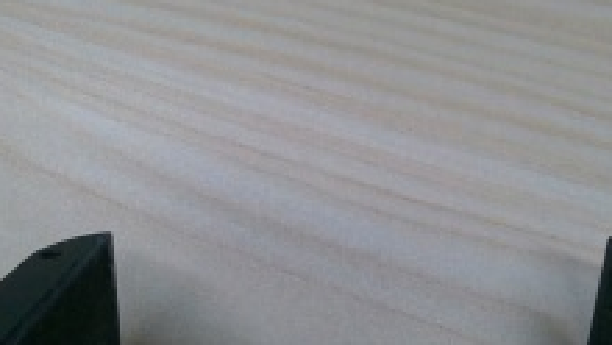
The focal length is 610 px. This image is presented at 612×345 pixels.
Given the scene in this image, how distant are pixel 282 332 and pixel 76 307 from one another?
39mm

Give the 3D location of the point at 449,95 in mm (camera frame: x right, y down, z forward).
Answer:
(31, -16, 132)

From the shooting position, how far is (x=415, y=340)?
0.330 feet

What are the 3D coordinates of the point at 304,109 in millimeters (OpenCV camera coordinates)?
(0, -13, 129)

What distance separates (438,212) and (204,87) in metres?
0.056

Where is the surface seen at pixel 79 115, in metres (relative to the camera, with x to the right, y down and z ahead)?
(-0.048, -0.012, 0.127)

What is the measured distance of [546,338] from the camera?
101 mm

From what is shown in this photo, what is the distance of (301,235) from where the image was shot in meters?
0.112

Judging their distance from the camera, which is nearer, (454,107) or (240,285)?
(240,285)

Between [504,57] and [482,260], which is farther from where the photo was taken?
[504,57]

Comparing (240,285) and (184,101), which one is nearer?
(240,285)

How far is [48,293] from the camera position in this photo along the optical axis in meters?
0.069

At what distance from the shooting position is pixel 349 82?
0.134 meters

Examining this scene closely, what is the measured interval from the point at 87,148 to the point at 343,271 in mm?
58

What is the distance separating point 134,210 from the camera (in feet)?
0.376

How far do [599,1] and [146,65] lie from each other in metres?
0.108

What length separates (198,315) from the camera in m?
0.103

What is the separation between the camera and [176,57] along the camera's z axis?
0.137 m

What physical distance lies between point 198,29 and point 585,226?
93 millimetres

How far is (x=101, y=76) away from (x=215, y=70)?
25 millimetres

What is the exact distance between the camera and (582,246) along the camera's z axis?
0.366 ft
